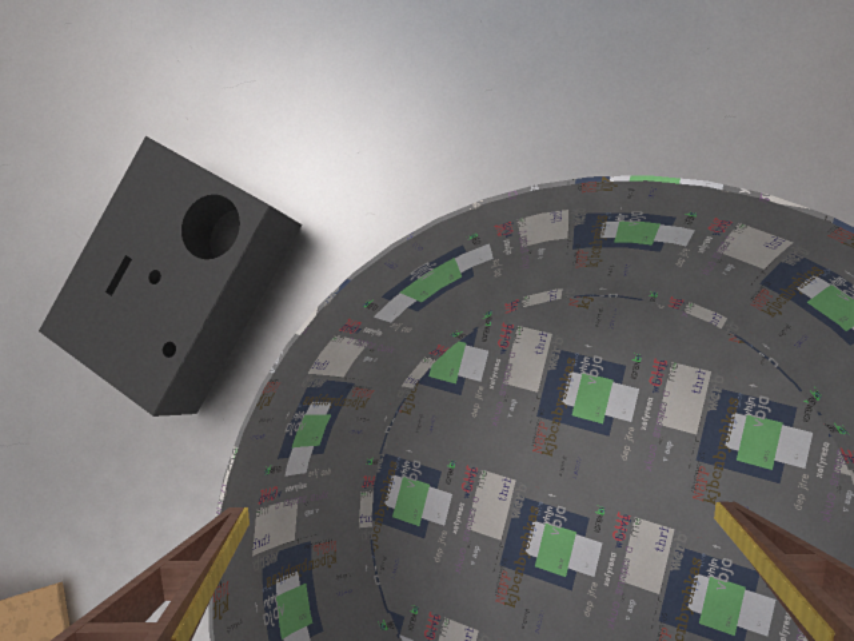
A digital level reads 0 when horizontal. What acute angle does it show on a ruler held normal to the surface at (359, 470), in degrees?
24
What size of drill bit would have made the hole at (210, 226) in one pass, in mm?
29
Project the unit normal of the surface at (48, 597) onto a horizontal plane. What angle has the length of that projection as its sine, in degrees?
17
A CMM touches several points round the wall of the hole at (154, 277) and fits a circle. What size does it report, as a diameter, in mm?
7
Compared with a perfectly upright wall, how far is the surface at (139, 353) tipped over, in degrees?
90
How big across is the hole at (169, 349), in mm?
7
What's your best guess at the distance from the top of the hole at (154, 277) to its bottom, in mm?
6
